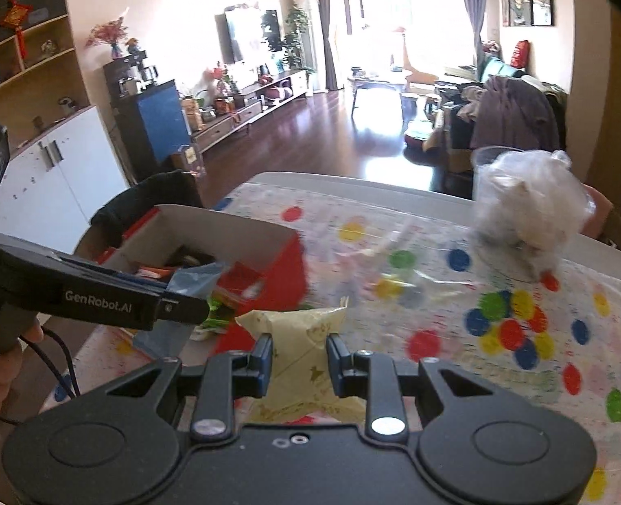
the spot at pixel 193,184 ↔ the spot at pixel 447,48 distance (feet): 14.2
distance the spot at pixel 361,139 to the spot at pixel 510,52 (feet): 7.4
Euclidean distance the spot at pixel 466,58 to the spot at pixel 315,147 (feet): 9.3
